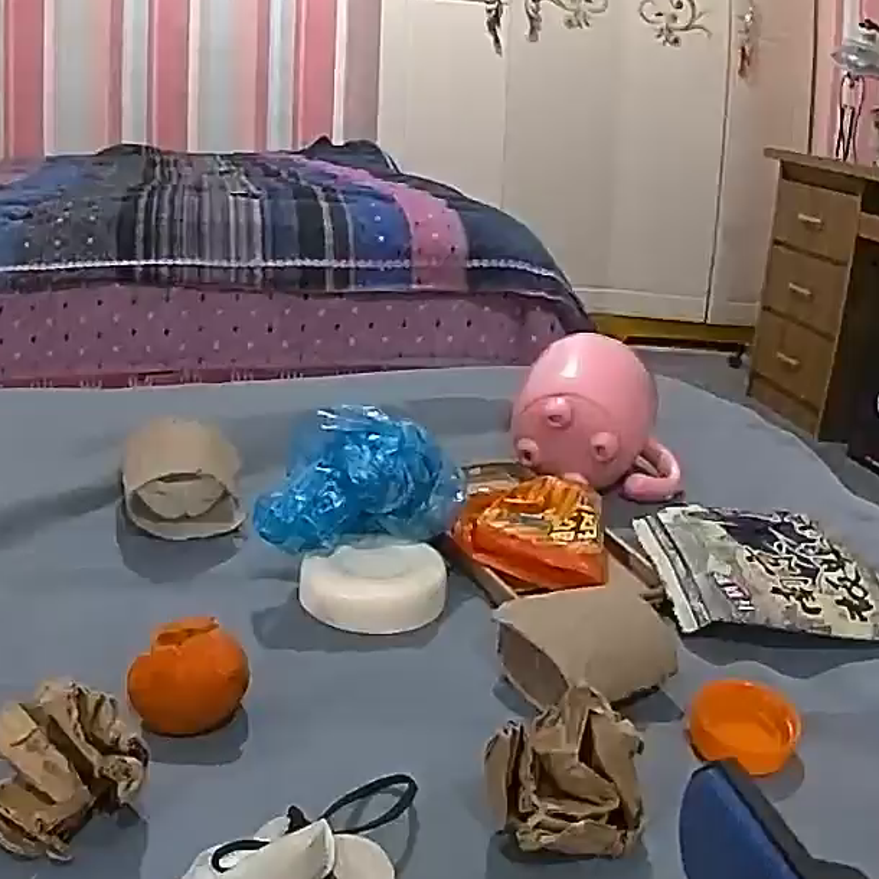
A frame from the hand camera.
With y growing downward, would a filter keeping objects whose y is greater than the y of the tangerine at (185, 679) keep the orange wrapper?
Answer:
No.
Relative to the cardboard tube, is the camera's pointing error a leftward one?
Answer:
Yes.
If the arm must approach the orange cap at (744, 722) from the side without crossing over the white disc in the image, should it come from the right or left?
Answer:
Right.
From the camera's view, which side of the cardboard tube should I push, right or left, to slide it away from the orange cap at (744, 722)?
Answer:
Right.
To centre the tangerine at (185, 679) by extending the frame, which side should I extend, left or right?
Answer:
Left.
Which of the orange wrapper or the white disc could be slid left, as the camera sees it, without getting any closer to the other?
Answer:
The white disc.
